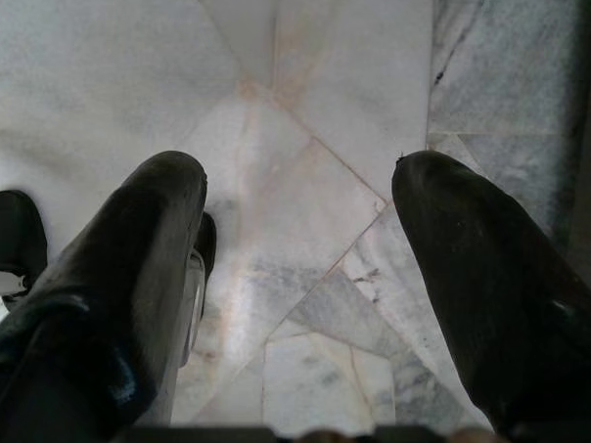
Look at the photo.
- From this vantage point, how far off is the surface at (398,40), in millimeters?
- About 614 mm from the camera.
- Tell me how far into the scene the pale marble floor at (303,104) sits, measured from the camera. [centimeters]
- Looks like 61.0 cm.
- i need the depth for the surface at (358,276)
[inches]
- Roughly 26.0 in.
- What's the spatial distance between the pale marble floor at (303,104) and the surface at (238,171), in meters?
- Looks like 0.146 m.
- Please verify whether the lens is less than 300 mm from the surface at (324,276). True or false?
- false
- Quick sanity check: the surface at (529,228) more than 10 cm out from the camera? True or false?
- false
